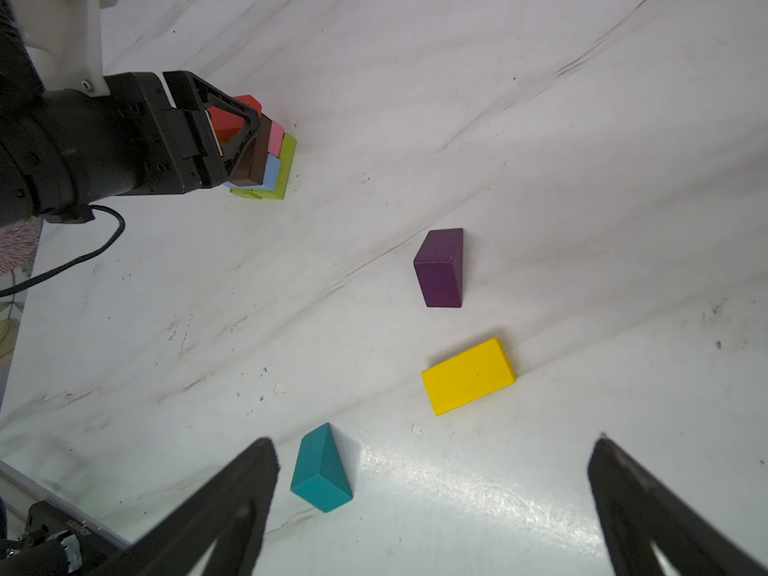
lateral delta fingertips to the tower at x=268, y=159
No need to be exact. 0.15 meters left.
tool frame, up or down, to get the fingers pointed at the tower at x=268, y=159 Up.
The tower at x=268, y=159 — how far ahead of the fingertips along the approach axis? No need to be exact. 0.25 meters.
